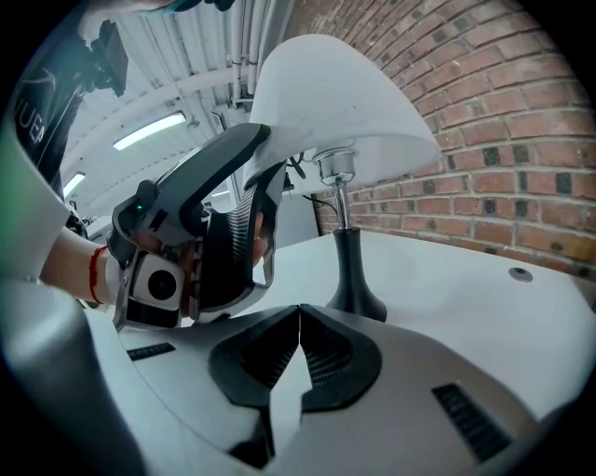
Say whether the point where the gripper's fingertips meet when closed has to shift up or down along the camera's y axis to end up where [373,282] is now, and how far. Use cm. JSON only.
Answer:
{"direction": "down", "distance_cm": 4.4}

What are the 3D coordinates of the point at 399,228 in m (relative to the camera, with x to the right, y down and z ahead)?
(0.383, -0.030, 0.470)

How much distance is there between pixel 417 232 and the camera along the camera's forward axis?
0.400 meters

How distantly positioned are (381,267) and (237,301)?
33.3 centimetres

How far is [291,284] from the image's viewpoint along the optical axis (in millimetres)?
349

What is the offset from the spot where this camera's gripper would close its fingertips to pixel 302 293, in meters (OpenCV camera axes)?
(0.013, 0.074, 0.192)

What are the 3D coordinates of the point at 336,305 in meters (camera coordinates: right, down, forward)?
(0.054, 0.101, 0.189)

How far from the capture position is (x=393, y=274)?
270 mm

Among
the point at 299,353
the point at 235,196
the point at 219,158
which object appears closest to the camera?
the point at 219,158

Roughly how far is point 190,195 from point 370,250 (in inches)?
18.47

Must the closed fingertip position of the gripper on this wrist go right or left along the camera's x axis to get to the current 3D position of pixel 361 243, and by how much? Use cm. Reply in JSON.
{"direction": "right", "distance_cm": 24.5}

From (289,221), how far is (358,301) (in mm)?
846

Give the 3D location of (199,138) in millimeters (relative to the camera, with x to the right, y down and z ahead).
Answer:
(-2162, -2133, 2301)

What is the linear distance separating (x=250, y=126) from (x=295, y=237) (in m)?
0.930

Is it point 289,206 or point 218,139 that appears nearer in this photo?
point 218,139

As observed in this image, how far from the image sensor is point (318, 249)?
0.562m

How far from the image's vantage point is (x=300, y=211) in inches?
39.36

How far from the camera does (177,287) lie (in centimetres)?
8.5

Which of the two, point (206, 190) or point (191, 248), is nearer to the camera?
point (206, 190)

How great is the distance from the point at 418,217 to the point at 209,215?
552 mm

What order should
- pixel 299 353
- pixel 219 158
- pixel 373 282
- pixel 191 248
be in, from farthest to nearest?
1. pixel 373 282
2. pixel 299 353
3. pixel 191 248
4. pixel 219 158

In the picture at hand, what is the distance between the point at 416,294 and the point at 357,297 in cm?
13.2

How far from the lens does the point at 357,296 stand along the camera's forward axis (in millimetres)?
172

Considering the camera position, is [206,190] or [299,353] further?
[299,353]

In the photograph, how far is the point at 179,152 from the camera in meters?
2.473

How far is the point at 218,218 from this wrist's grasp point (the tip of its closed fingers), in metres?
0.104

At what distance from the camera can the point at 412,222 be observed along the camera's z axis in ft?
1.356
